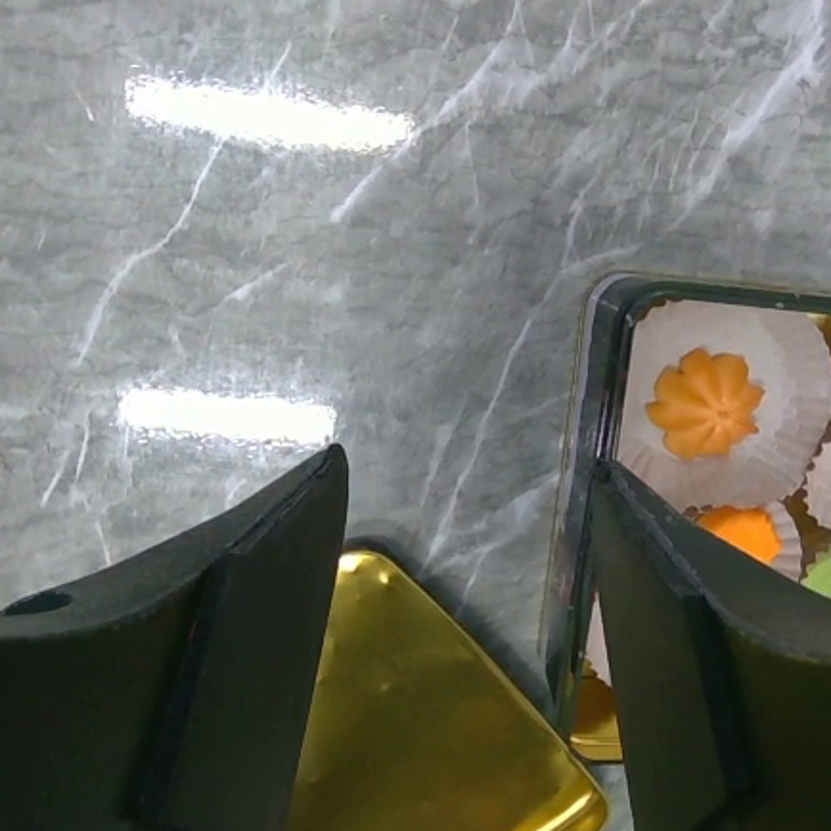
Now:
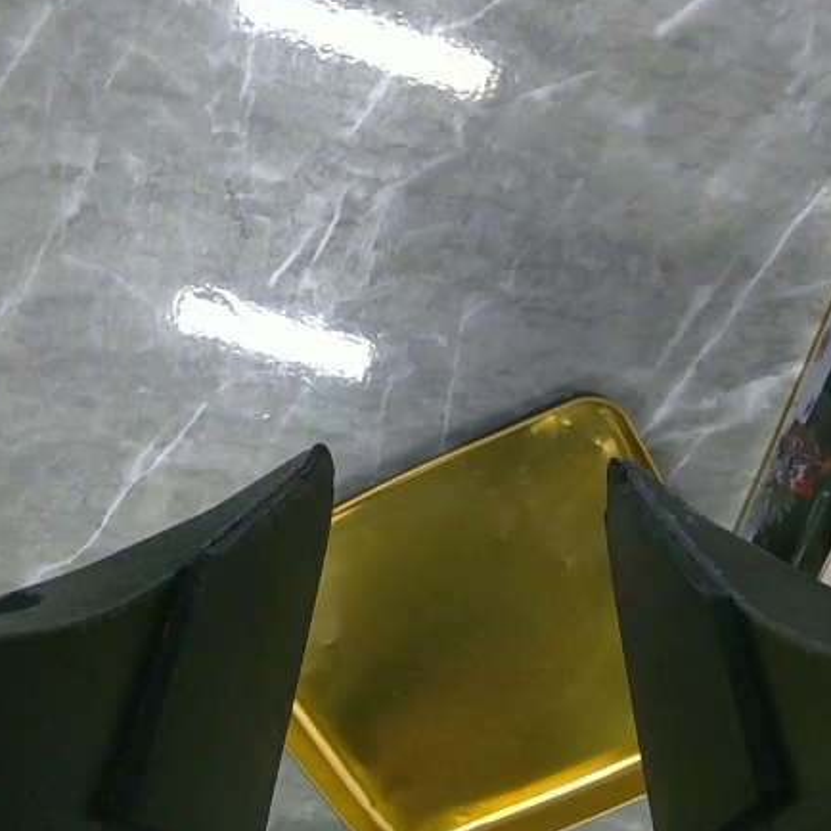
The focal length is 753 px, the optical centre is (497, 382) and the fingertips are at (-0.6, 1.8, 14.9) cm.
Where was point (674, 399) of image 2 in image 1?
[446, 528]
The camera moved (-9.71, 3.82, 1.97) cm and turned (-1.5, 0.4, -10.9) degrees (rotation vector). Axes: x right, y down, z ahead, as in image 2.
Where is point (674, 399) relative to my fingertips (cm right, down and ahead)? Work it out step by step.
In image 1: (446, 528)
Lens distortion: small
Without the rotation = (446, 528) rotated by (1.5, -0.4, 10.9) degrees = (416, 495)
Disparity in x = 416 - 674 = -258 px
Pixels from centre = 416 - 497 = -81 px
Depth = (focal length * move right - pixels from centre * move ahead) / disparity = (753 * (-9.71) - (-81) * 1.97) / (-258) = (-7311.63 - (-159.57)) / (-258) = -7152.06 / (-258) = 27.7 cm
Right of the camera = (x - centre x) * depth / focal length = (674 - 497) * 27.7 / 753 = 6.5 cm
Down from the camera = (y - centre y) * depth / focal length = (399 - 382) * 27.7 / 753 = 0.6 cm
From the fingertips = (right, down, depth) - fingertips = (6.5, 0.6, 27.7) - (-0.6, 1.8, 14.9) = (7.1, -1.2, 12.8) cm
Between the fingers? no
